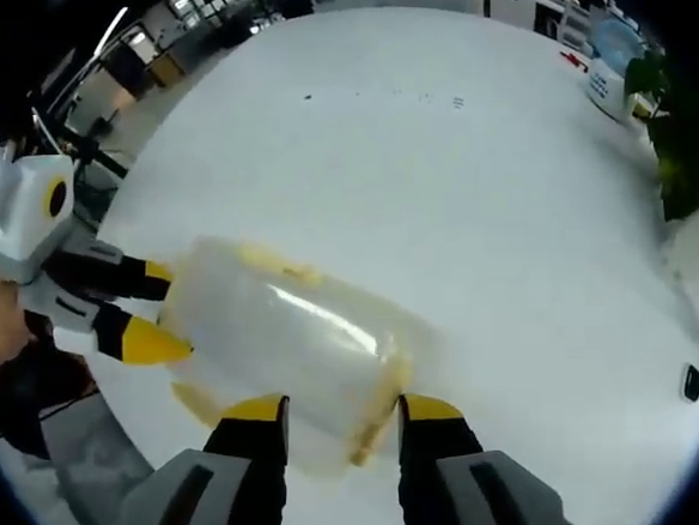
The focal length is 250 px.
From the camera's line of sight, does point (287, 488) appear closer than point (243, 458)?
No

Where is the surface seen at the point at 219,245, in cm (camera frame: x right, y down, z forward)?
(-14.3, -2.1, 25.4)

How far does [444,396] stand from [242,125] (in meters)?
0.431

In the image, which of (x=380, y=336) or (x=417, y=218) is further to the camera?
(x=417, y=218)

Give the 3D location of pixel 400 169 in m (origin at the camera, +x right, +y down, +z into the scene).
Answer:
(0.050, -0.092, 0.235)

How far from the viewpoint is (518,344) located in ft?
0.527

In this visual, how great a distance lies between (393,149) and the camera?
246 millimetres

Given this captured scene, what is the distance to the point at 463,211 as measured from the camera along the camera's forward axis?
0.677ft

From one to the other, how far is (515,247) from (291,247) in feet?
0.665

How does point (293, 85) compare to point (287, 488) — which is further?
point (293, 85)

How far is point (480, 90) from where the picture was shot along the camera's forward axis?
0.256m

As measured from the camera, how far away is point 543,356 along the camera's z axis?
0.495 ft

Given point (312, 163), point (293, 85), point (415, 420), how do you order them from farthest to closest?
point (293, 85)
point (312, 163)
point (415, 420)

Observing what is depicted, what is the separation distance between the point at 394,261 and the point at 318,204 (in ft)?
0.307

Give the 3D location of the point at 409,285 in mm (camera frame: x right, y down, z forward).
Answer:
(48, 18, 197)

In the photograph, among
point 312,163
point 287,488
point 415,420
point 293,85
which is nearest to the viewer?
point 415,420

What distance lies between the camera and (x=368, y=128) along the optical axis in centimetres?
26.3

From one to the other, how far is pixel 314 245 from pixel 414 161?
13.0cm

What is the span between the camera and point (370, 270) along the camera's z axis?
20.8 centimetres

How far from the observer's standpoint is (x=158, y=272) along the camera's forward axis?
0.162 meters

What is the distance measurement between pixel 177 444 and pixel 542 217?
0.464 meters

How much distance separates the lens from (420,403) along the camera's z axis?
91 mm

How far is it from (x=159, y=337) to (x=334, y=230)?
0.167 m
